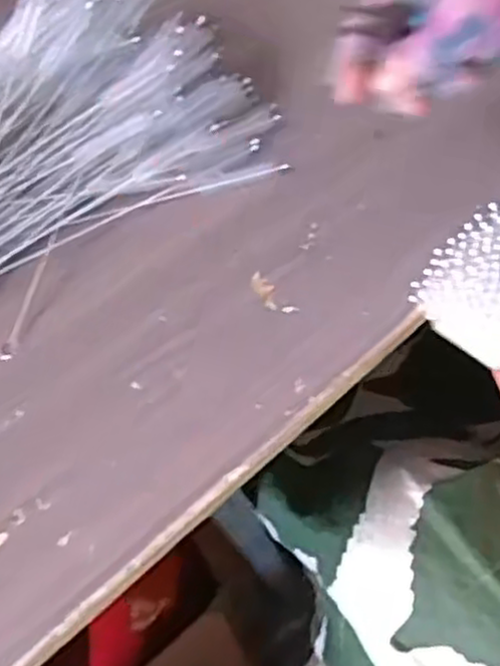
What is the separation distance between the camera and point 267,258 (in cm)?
41.3

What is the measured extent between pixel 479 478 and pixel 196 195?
0.783ft

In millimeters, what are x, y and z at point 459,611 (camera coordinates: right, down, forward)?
(114, 143, 403)

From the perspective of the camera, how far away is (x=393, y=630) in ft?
1.392

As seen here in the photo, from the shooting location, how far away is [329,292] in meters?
0.397

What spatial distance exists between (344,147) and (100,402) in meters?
0.207

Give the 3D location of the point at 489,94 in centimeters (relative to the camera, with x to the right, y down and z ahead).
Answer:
(15.9, -15.9, 43.7)

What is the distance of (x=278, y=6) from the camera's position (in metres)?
0.545

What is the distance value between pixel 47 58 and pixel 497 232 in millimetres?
301

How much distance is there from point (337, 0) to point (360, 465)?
1.170 feet

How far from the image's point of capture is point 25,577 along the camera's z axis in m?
0.361

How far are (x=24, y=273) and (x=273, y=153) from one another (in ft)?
0.524

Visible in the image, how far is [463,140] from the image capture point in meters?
0.432

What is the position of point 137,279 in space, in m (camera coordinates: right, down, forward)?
(-0.061, -0.034, 0.417)

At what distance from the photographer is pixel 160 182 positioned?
435mm

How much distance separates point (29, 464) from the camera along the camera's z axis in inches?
15.09

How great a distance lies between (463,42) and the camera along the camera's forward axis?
316 mm
